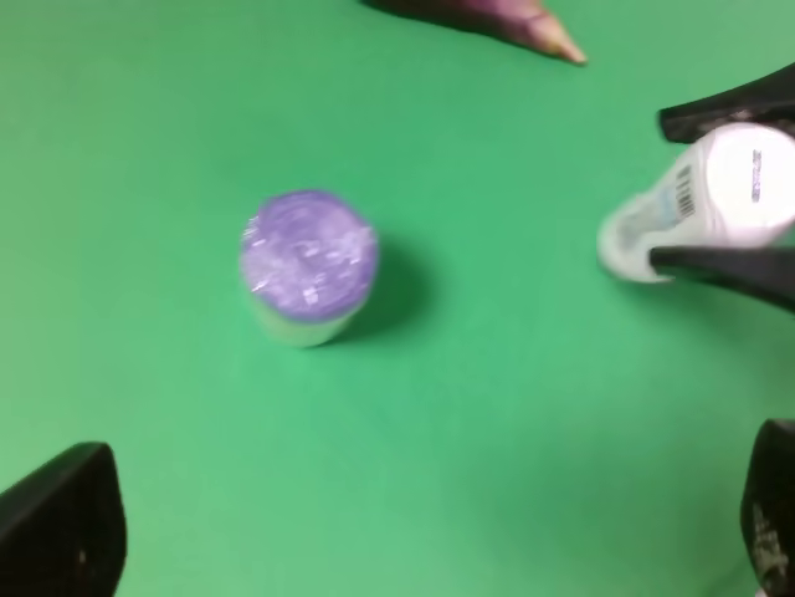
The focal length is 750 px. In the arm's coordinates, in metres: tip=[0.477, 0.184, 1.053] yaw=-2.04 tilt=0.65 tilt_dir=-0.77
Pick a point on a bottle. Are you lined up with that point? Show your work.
Bottle: pixel (714, 200)
Going straight down, the gripper lands at: (286, 476)
Offset right in the picture ≈ 0.147 m
Offset up in the picture ≈ 0.104 m
Picture right, in the arm's axes = (cos(yaw), sin(yaw)) = (cos(-2.04), sin(-2.04)) = (-0.452, -0.892)
Picture up, in the arm's axes = (-sin(yaw), cos(yaw)) = (0.892, -0.452)
Move = offset right × picture right + offset up × picture up = 0.147 × (-0.452, -0.892) + 0.104 × (0.892, -0.452) = (0.026, -0.178) m
Goal = tip + move = (0.477, 0.184) + (0.026, -0.178) = (0.503, 0.006) m
Distance to move = √(0.026² + (-0.178)²) = 0.180 m
Lined up (within 0.02 m)? 0.180 ≥ 0.02, so no
